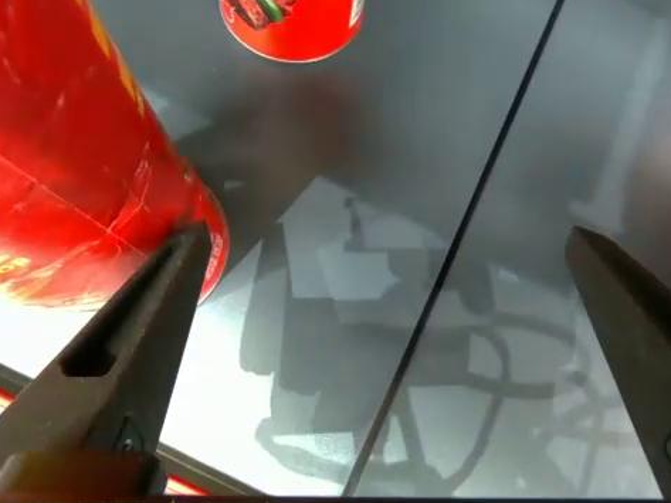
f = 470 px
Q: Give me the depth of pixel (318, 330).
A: about 20.0 centimetres
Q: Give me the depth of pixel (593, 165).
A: about 23.5 centimetres
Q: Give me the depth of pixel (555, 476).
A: about 19.2 centimetres
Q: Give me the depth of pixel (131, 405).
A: about 8.0 centimetres
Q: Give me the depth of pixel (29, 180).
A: about 7.8 centimetres
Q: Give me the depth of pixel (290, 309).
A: about 20.2 centimetres
